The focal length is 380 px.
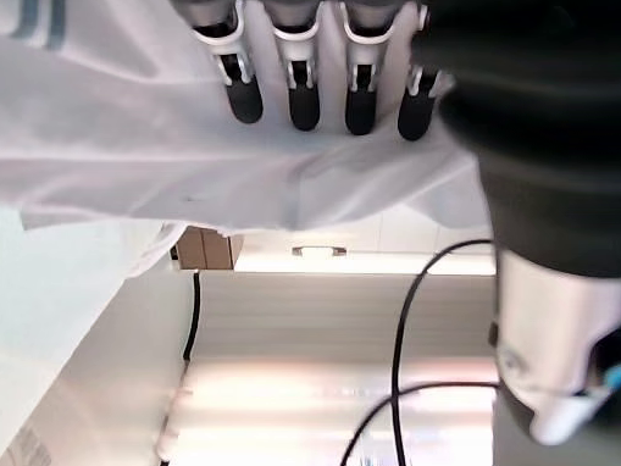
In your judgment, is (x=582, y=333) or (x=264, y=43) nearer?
(x=582, y=333)

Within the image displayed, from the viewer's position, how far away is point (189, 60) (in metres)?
0.169

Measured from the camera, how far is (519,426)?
0.155 m

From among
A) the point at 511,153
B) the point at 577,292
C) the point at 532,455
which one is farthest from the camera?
the point at 532,455

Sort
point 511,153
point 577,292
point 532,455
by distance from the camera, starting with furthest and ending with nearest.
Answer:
point 532,455
point 577,292
point 511,153

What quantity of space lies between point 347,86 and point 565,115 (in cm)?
12.5

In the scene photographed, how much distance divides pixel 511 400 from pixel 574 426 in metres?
0.023

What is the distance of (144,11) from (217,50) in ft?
0.158

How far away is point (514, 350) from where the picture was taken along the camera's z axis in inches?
5.03

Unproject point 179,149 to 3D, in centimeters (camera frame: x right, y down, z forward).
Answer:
(-6.2, -4.0, 18.7)

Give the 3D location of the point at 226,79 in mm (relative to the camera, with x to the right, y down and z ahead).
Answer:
(-34, -63, 161)

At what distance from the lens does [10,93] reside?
16.5cm

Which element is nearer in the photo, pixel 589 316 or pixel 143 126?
pixel 589 316

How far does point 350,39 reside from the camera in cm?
12.5

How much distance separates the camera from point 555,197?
6.2cm

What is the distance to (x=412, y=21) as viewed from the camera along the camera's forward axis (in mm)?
134

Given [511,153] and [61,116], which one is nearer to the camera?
[511,153]

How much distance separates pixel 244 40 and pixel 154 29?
48 mm

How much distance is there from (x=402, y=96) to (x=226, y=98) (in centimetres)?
8.1

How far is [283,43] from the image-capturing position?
0.134m

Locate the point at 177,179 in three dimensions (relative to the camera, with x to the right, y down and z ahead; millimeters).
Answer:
(-67, -27, 198)

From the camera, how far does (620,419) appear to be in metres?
0.125

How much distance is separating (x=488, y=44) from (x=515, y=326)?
0.097m
